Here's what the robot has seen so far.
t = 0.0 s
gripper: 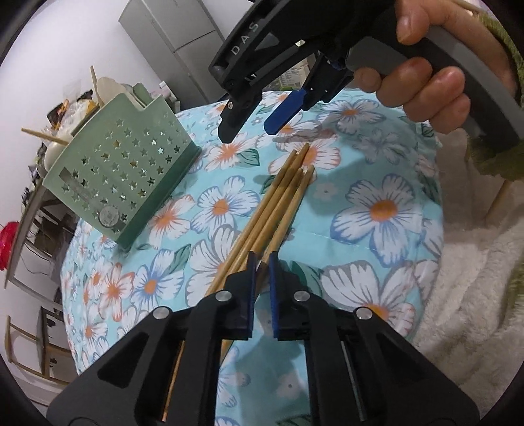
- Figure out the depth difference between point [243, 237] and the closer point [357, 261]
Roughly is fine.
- 38 mm
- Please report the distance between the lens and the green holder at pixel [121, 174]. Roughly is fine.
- 183 mm
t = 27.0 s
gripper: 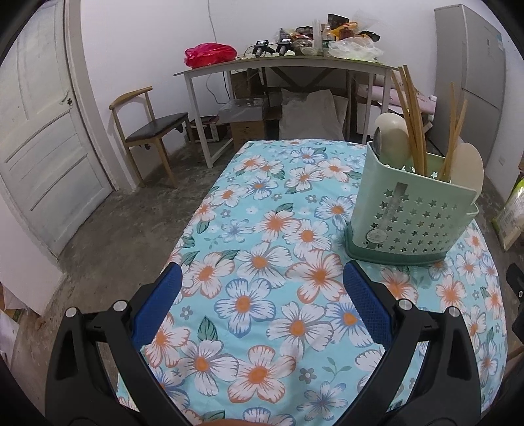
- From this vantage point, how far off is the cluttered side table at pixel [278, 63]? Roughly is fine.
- 785 mm
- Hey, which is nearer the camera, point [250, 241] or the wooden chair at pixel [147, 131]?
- point [250, 241]
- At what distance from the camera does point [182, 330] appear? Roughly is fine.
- 187 mm
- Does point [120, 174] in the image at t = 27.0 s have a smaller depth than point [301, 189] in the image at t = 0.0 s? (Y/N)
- N
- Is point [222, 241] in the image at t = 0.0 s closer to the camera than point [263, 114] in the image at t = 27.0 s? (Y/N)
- Y
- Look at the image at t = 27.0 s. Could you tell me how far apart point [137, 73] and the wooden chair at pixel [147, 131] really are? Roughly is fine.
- 551 mm
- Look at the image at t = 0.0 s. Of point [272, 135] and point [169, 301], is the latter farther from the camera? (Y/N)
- N
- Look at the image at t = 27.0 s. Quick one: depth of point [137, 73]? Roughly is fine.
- 1043 mm
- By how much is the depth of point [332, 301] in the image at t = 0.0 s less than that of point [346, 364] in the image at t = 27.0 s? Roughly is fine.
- 47 mm
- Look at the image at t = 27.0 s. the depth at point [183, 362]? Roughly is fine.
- 159 mm
